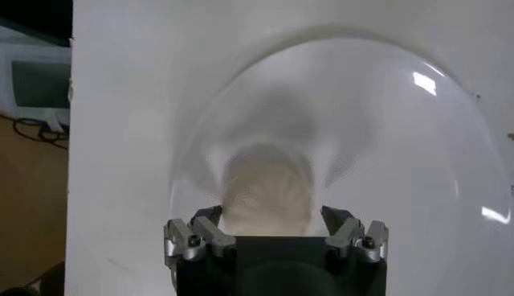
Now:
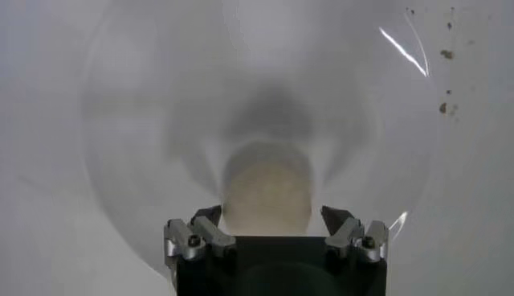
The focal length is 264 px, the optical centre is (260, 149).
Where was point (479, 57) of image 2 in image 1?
out of view
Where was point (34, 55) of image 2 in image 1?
[126, 150]
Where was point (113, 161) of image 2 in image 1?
hidden
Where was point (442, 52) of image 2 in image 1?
[510, 136]
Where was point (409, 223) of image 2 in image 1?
out of view
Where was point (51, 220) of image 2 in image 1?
out of view
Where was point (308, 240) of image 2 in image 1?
on the gripper
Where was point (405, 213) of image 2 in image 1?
out of view
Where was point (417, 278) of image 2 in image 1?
out of view
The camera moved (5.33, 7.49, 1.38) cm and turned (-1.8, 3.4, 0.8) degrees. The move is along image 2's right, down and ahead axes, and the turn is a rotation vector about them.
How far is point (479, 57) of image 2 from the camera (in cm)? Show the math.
In image 1: out of view, so can't triangulate
Depth by eye ≈ 27.8 cm
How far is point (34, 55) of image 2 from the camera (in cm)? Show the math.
In image 1: (126, 150)
Lens distortion: small
With the camera's turn undone = (126, 150) rotated by (1.8, -3.4, -0.8) degrees = (106, 144)
Parallax in y = 144 − 55 = 89 px
Pixels from centre = 144 − 149 = -5 px
Depth = (focal length × move down − pixels from centre × move ahead) / parallax = (264 × 7.49 − (-5) × 1.38) / 89 = (1977.36 − (-6.9)) / 89 = 1984.26 / 89 = 22.3 cm
